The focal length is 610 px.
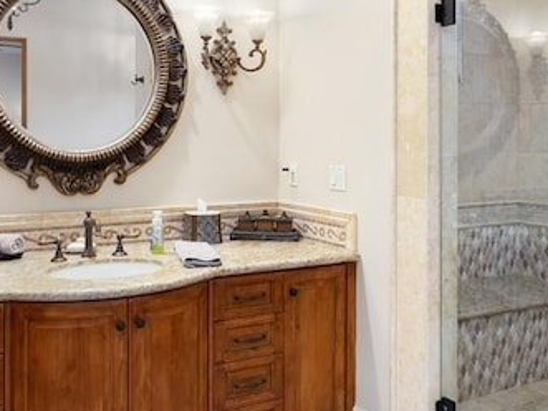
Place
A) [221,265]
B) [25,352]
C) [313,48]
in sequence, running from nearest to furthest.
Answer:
[25,352] < [221,265] < [313,48]

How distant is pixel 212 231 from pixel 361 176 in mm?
736

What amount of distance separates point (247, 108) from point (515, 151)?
1.31 metres

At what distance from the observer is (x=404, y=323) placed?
257cm

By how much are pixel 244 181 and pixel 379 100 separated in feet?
3.02

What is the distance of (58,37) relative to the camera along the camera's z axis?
8.57 feet

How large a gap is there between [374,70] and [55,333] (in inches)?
64.5

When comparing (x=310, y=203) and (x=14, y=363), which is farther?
(x=310, y=203)

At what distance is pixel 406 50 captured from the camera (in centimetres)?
245

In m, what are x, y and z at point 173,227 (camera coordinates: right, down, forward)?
(-0.50, 0.11, 2.98)

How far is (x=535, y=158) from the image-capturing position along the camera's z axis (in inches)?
100

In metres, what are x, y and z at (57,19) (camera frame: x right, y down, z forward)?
(-0.97, -0.83, 2.60)

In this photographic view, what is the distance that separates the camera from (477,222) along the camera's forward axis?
2618 millimetres

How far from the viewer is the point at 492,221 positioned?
267 centimetres

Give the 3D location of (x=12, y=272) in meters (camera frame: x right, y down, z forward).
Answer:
(-0.99, 0.25, 2.26)

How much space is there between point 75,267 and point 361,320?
49.5 inches

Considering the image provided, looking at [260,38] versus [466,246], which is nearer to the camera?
[466,246]

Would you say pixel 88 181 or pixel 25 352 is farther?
pixel 88 181

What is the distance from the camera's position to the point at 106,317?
2.07m

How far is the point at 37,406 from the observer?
205 cm

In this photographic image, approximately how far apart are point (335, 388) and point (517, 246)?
3.25 ft

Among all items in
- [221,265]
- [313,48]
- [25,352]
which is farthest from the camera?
[313,48]

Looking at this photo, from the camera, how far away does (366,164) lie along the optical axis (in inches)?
106
